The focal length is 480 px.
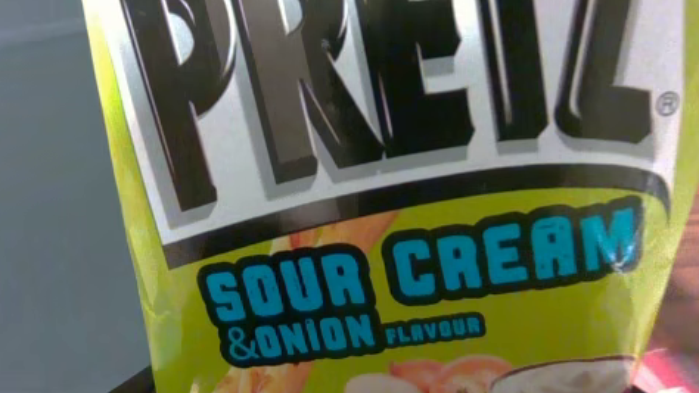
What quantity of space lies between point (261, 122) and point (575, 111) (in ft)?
0.125

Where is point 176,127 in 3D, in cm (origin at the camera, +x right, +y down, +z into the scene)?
(-2.2, -0.9, 6.3)

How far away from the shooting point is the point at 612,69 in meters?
0.055

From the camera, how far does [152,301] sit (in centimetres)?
6.8

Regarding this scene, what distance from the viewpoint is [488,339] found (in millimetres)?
60

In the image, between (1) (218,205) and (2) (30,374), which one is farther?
(2) (30,374)

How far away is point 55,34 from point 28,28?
0.056 ft

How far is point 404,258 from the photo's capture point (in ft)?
0.200

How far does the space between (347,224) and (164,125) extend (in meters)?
0.027

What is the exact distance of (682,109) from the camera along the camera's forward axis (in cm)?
5.5

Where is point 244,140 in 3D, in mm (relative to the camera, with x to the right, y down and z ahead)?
(-13, -7, 62)

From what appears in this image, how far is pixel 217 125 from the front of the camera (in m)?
0.062

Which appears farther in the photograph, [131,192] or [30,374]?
[30,374]

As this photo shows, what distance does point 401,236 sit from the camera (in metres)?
0.061

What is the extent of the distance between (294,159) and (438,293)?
0.025 meters

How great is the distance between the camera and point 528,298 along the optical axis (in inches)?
2.33

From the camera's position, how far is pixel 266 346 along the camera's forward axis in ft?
0.215

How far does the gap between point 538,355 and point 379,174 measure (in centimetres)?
3.1

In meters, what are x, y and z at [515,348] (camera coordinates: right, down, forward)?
(0.021, 0.020, 0.060)

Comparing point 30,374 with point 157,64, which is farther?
point 30,374

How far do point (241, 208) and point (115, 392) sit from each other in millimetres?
39
